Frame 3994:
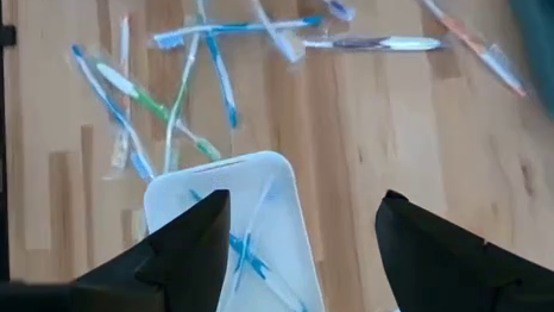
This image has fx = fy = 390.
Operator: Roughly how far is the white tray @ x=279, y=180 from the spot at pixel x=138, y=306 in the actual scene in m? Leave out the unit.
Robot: 0.364
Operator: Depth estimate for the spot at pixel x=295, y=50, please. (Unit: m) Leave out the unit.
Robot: 0.422
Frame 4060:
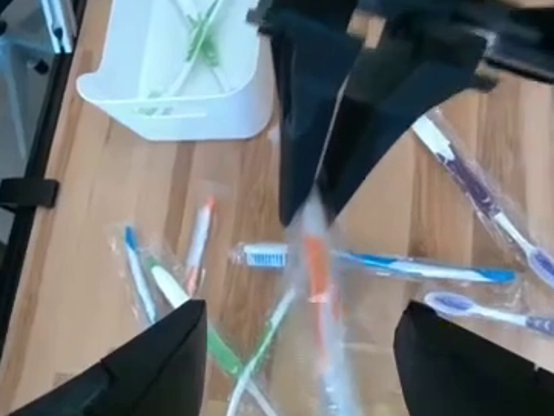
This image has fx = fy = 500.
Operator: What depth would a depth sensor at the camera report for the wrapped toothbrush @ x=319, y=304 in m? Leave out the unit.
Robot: 0.154
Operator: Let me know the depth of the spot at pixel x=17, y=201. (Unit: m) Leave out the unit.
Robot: 0.433
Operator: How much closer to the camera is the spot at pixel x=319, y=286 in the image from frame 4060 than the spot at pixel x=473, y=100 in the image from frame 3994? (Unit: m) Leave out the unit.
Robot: 0.247
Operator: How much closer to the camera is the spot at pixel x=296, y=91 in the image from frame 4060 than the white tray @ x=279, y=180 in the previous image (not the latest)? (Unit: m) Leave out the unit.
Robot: 0.251
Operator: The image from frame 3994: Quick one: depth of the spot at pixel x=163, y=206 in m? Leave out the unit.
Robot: 0.370
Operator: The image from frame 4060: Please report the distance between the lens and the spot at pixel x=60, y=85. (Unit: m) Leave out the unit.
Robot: 0.471
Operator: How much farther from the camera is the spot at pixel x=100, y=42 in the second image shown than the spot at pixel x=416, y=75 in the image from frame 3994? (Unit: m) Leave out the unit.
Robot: 0.068
